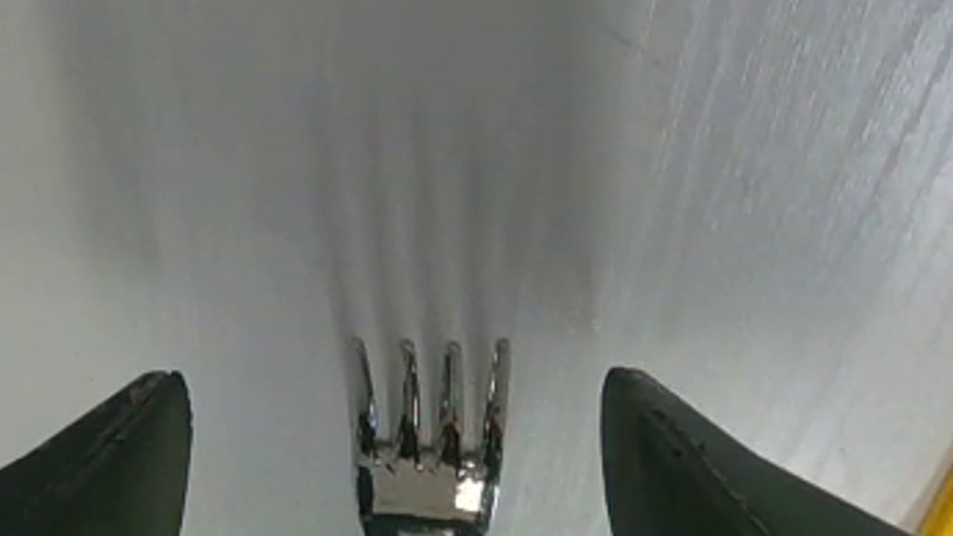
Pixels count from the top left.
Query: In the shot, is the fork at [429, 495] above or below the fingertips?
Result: below
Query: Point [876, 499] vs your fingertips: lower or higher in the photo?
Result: lower
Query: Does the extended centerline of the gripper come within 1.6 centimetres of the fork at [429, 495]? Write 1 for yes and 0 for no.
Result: 0
